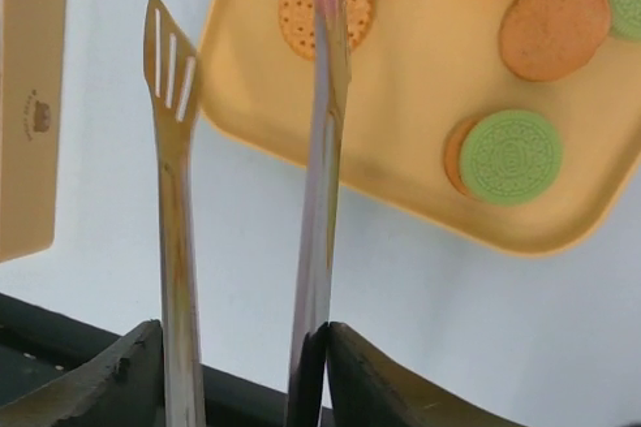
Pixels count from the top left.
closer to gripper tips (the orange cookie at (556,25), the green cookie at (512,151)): the green cookie
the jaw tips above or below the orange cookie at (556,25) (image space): below
